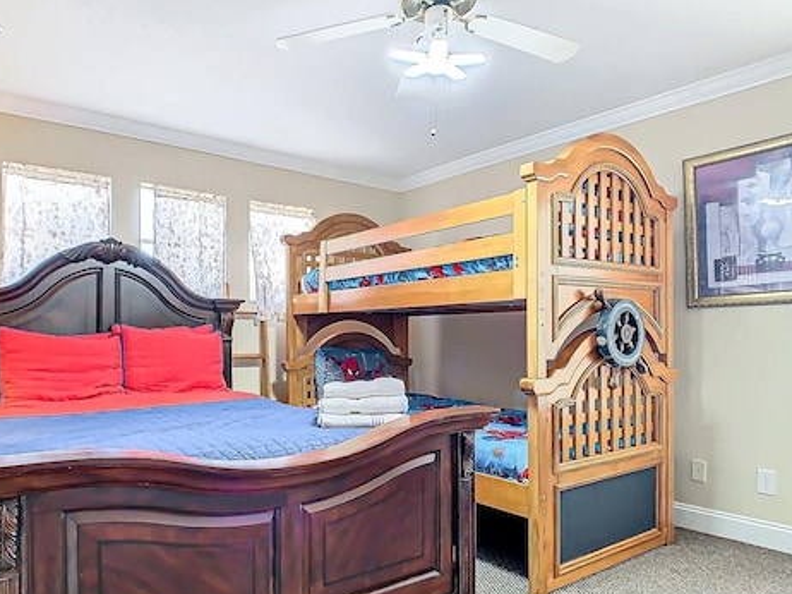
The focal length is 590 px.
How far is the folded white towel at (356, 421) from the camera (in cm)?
217.0
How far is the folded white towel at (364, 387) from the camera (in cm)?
227.0
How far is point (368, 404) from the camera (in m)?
2.219
